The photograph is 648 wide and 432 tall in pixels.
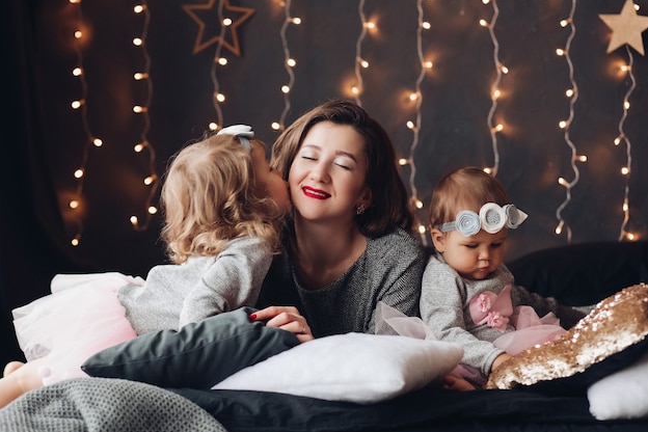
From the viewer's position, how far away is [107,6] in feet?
11.5

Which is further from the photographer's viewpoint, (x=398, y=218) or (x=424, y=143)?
(x=424, y=143)

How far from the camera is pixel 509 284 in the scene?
221 cm

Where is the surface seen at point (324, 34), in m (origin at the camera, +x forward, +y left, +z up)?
(3.64, 0.00, 0.79)

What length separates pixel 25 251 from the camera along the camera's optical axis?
302 cm

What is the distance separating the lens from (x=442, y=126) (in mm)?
3664

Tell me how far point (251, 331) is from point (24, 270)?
1.62 metres

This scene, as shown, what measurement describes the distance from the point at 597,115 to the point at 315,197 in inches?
77.3

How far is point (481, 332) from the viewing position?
81.8 inches

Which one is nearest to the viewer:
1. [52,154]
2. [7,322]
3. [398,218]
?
[398,218]

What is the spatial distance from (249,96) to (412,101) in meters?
0.71

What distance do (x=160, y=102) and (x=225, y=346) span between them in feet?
7.10

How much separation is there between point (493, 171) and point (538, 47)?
0.57 meters

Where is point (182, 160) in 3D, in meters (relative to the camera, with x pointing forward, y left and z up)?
(2.09, 0.35, 0.14)

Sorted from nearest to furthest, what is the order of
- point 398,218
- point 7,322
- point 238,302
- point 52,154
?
point 238,302
point 398,218
point 7,322
point 52,154

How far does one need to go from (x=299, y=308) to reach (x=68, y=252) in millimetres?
1302

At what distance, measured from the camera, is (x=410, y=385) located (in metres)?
1.50

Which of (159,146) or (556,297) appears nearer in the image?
(556,297)

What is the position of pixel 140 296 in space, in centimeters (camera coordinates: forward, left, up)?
(213, 47, -20)

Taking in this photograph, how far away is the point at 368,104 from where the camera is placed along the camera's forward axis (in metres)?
3.66

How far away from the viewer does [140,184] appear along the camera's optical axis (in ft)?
11.8

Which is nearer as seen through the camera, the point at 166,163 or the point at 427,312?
the point at 427,312

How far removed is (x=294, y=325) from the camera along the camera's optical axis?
70.2 inches
